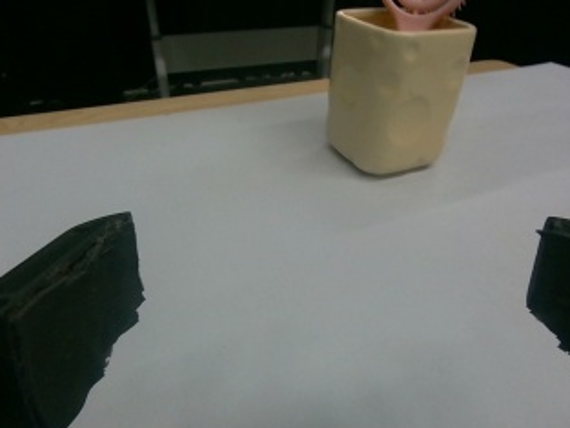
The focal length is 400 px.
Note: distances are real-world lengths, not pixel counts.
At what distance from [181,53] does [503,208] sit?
63.00 inches

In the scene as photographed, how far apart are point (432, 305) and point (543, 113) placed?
1.158 feet

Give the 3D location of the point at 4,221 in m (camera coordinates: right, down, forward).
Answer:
(-0.184, 0.005, 0.263)

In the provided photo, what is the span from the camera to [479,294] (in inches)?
8.73

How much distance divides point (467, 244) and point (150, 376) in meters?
0.20

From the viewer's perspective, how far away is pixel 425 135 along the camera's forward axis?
0.30 metres

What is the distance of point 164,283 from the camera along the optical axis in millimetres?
224

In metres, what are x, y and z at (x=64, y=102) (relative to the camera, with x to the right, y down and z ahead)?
(-0.918, -0.463, 1.669)

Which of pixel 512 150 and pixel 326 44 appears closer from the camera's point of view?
pixel 512 150

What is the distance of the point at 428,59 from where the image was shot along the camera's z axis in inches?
10.37

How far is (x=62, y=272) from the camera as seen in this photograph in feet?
0.22

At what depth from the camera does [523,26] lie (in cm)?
88.2

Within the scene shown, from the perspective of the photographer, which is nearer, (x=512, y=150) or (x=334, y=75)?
(x=334, y=75)

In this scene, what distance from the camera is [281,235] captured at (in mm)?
259

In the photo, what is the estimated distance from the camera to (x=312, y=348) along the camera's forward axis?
191 mm

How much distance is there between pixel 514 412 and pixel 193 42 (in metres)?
1.72

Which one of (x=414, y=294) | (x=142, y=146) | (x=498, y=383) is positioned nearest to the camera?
(x=498, y=383)

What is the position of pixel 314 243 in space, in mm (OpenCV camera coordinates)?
(19, 19, 254)

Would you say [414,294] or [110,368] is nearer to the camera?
[110,368]

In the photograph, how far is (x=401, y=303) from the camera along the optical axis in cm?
21.5

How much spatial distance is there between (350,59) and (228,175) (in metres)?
0.13

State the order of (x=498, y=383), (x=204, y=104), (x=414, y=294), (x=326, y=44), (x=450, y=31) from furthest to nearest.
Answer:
(x=326, y=44), (x=204, y=104), (x=450, y=31), (x=414, y=294), (x=498, y=383)

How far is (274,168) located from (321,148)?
0.06m
